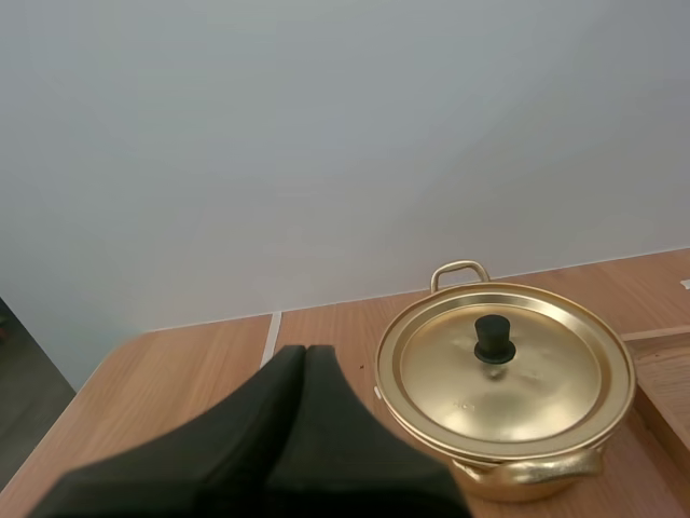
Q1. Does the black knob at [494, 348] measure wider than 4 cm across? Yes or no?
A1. No.

